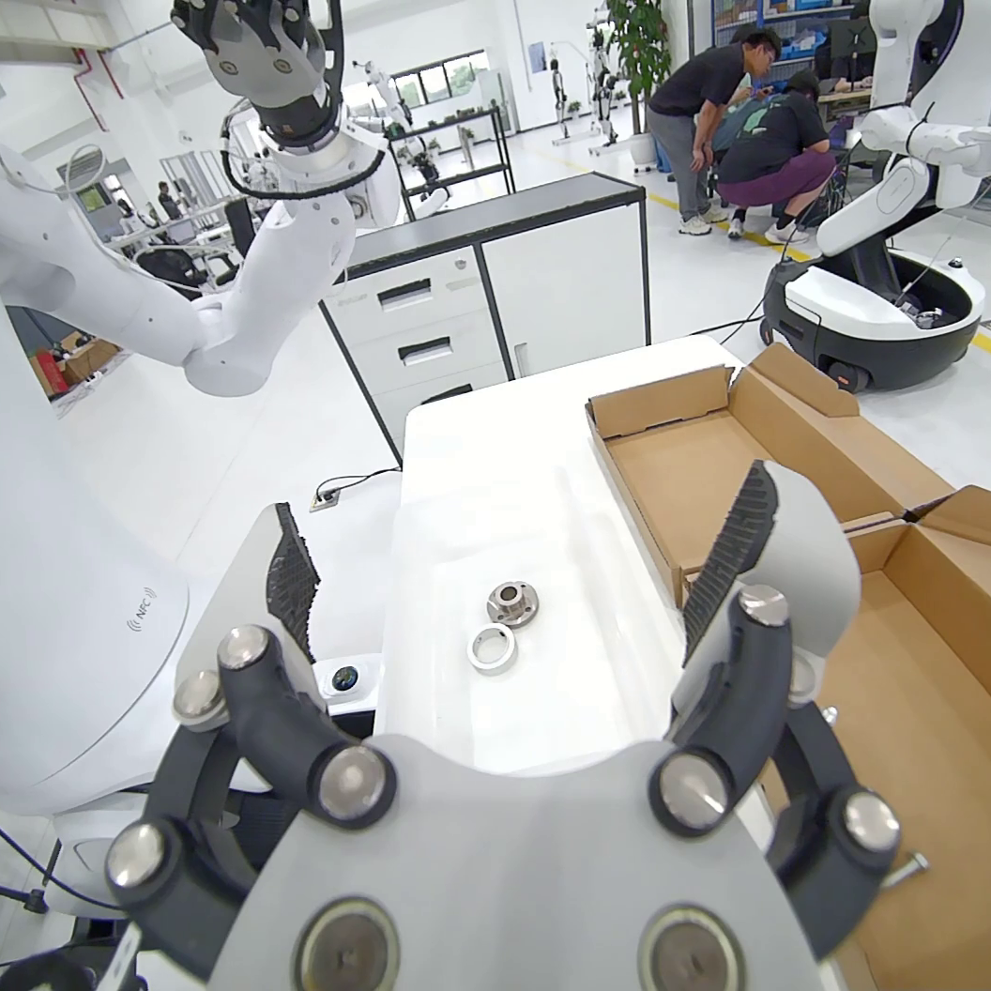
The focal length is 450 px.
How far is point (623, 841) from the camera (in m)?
0.052
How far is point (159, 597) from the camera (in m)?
0.367
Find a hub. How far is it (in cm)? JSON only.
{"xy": [510, 599], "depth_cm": 48.4}
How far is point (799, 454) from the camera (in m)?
0.531
